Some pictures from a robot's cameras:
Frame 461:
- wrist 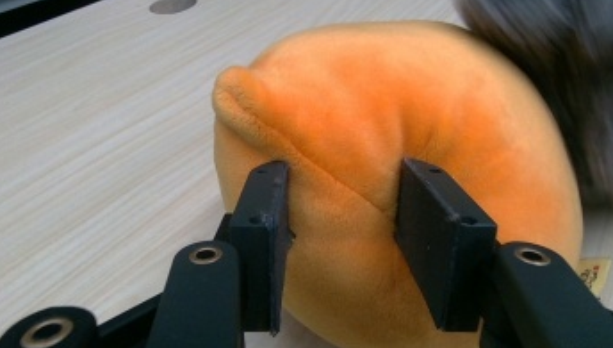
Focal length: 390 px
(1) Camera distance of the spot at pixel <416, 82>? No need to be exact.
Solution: ~11 centimetres
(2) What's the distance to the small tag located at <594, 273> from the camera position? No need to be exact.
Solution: ~17 centimetres
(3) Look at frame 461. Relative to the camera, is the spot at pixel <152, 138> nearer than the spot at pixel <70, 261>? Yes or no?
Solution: No
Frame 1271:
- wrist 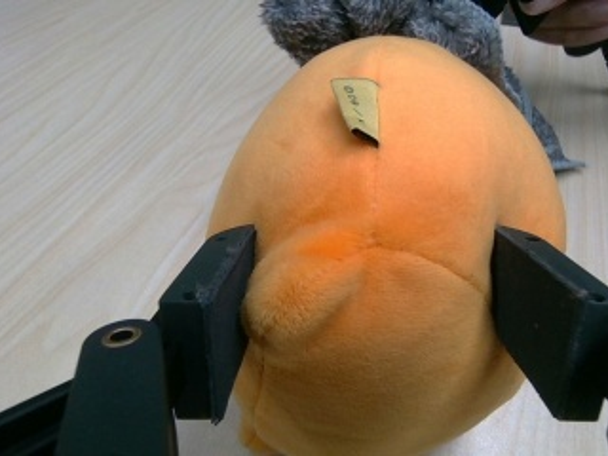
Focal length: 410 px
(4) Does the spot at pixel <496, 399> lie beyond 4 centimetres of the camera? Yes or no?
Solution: Yes
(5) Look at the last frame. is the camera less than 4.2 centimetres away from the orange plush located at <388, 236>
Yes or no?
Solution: No
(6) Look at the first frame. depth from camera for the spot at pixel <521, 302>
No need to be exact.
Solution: ~6 centimetres
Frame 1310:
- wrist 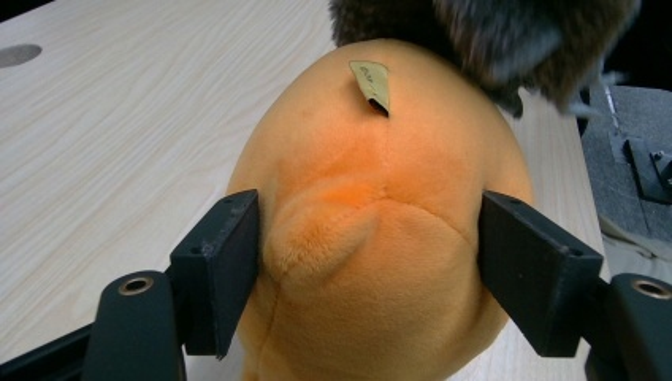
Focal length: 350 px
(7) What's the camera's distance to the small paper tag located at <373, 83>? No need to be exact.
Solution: ~9 centimetres
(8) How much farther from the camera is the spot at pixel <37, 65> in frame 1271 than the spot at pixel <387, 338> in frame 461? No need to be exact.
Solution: 25 centimetres
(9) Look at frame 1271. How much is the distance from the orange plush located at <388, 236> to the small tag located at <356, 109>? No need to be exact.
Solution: ~3 centimetres
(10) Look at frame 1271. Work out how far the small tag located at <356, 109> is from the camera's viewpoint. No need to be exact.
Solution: ~8 centimetres
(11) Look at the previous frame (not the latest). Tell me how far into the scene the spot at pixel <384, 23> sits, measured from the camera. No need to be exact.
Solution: ~16 centimetres
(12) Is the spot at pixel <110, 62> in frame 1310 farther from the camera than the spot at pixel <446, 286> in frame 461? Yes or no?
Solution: Yes
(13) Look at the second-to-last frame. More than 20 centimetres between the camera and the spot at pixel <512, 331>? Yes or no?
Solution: No
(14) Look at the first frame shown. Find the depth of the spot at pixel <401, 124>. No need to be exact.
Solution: ~10 centimetres
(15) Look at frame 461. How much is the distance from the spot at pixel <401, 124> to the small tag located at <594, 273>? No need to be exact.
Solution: ~13 centimetres
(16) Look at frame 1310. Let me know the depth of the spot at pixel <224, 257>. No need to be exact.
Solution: ~7 centimetres
